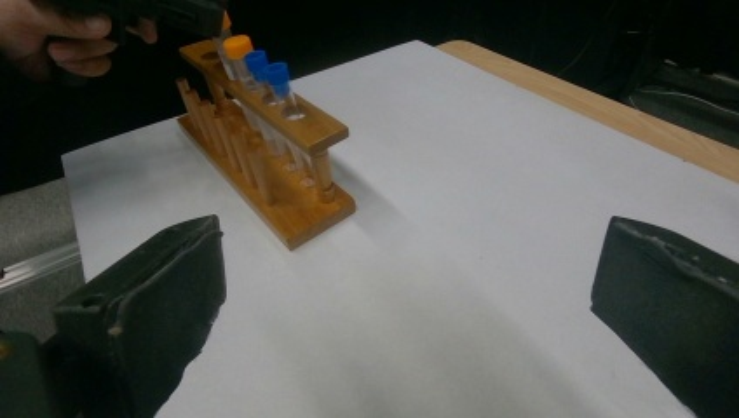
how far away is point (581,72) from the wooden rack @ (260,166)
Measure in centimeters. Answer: 151.4 centimeters
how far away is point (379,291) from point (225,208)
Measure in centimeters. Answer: 16.4 centimeters
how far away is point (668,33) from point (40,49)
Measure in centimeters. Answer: 185.7 centimeters
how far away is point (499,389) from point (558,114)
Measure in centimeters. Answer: 33.3 centimeters
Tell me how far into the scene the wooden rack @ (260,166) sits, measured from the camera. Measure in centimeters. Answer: 29.2 centimeters
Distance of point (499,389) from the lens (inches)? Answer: 8.7 inches
